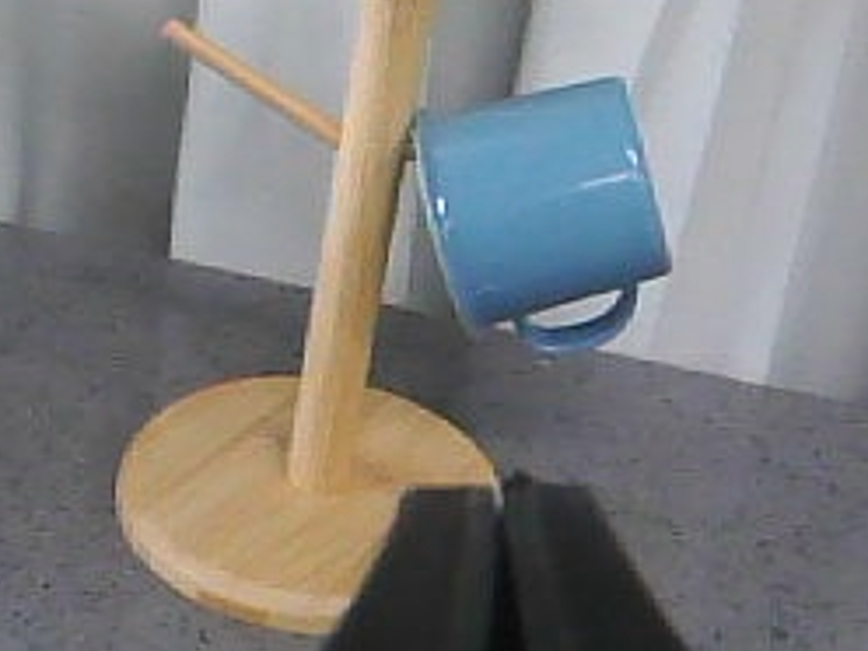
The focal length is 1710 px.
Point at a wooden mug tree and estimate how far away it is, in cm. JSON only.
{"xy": [260, 495], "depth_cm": 56.3}
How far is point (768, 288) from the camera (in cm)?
69.1
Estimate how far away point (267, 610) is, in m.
0.519
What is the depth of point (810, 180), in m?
0.667
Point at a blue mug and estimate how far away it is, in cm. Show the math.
Location: (540, 197)
Opposite edges: (438, 248), (651, 194)
Span in the image = sqrt((651 - 438)**2 + (248 - 194)**2) = 220 px
Physical span ~ 6.6 cm
Distance from the camera = focal length * physical span / span in the image = 1710 * 6.6 / 220 = 51.3 cm
